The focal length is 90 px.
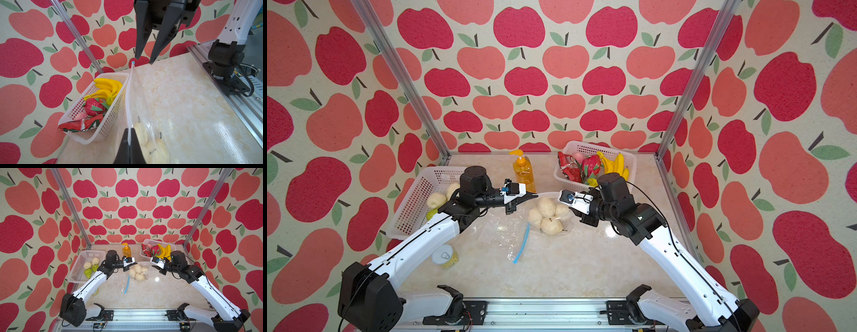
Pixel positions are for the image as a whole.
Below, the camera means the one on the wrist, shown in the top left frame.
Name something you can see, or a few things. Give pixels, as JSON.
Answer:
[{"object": "small blue slider", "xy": [133, 62]}]

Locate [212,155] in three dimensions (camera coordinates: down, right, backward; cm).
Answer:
(19.5, 23.0, -25.4)

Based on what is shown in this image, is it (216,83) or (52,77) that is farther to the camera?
(52,77)

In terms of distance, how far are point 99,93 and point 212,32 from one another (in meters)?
0.790

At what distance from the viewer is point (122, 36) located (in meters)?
0.668

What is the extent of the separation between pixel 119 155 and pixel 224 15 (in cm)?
81.3

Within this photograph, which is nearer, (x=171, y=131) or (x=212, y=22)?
(x=171, y=131)

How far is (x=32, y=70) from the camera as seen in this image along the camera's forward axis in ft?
1.440

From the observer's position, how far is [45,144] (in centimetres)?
42.1

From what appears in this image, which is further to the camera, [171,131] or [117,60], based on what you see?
[117,60]

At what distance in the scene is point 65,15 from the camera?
623mm

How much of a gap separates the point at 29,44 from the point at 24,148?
433mm

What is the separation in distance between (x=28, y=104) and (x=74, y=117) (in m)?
0.192

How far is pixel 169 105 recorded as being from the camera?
15.83 inches

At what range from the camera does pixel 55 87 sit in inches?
20.27

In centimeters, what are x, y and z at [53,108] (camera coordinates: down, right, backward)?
(13.9, -39.9, -48.2)

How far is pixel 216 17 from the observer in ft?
1.738

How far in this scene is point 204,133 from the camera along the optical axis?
0.960 feet
